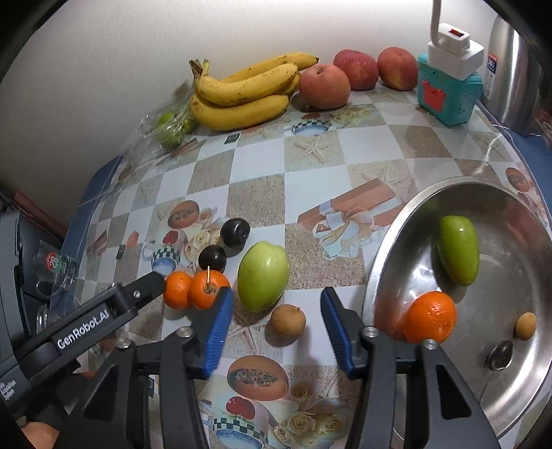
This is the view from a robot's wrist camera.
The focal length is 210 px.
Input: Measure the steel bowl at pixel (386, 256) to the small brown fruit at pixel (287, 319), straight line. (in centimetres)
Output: about 7.9 cm
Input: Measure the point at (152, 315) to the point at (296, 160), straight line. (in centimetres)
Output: about 23.7 cm
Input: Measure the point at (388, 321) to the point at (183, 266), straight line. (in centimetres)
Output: about 20.0 cm
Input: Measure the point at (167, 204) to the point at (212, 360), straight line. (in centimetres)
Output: about 24.8 cm
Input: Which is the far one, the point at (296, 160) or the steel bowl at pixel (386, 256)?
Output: the point at (296, 160)
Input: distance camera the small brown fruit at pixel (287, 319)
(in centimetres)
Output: about 13.6 cm
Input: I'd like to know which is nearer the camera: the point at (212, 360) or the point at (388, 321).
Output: the point at (212, 360)
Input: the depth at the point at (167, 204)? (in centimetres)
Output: about 26.3 cm
